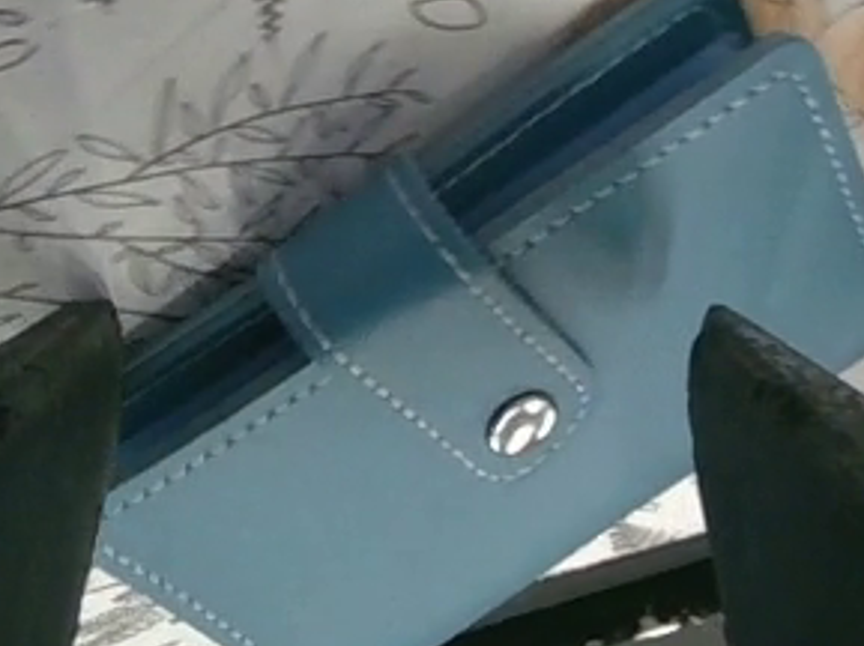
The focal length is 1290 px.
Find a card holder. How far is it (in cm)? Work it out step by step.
Location: (411, 414)
Edge pixels: (145, 588), (838, 113)
Span in the image = √((838 - 145)² + (588 - 113)²) = 840 px
Physical span ≈ 10.2 cm
Distance = focal length × physical span / span in the image = 1290 × 10.2 / 840 = 15.7 cm
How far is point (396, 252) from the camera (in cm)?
14.2
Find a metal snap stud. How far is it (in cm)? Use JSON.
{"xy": [524, 420], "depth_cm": 16.1}
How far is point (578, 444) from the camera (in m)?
0.17
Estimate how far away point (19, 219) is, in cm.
13.6
